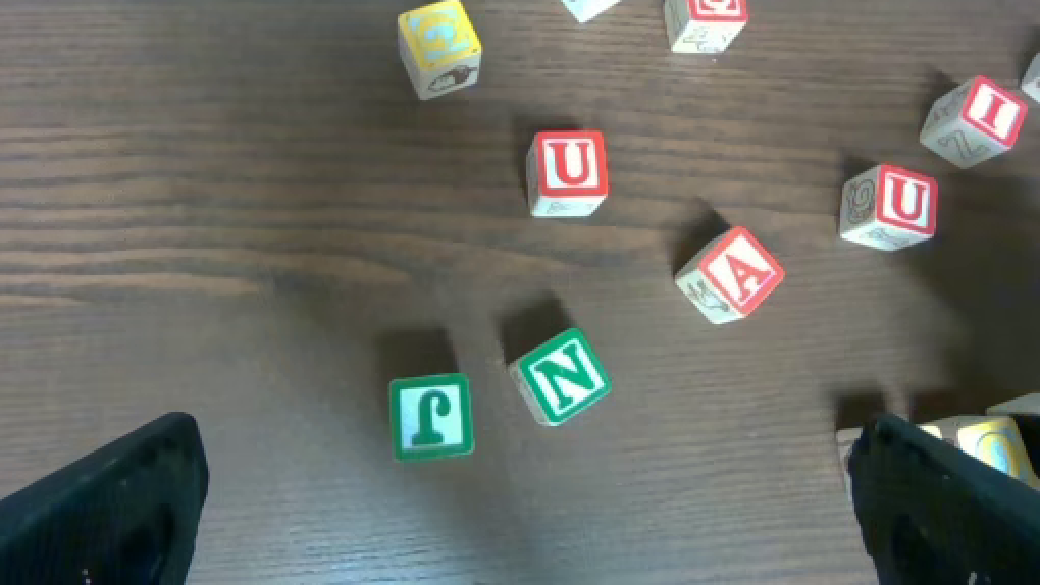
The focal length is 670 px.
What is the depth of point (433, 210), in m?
0.305
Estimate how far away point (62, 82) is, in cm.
29.8
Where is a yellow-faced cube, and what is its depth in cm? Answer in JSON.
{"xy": [439, 35], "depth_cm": 29.6}
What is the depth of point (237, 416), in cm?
27.0
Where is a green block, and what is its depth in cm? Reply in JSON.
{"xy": [429, 398], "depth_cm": 25.3}
